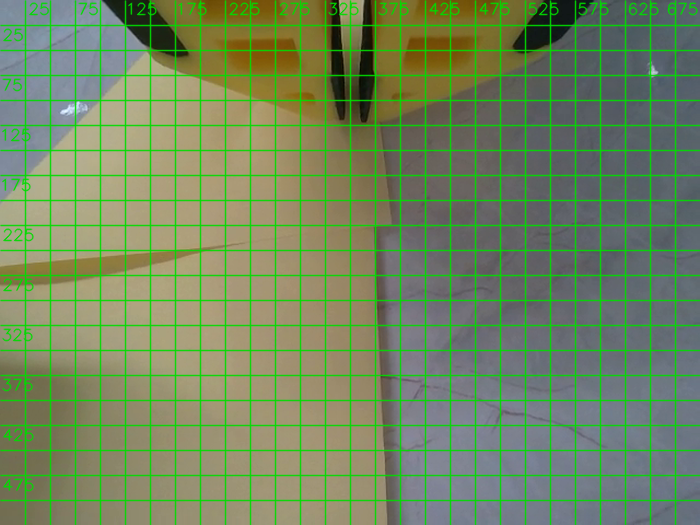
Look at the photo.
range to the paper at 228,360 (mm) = 93
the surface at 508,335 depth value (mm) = 78
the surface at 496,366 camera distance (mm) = 77
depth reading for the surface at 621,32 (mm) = 79
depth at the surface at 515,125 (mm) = 83
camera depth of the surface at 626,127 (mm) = 77
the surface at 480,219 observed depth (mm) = 83
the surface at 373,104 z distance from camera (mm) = 79
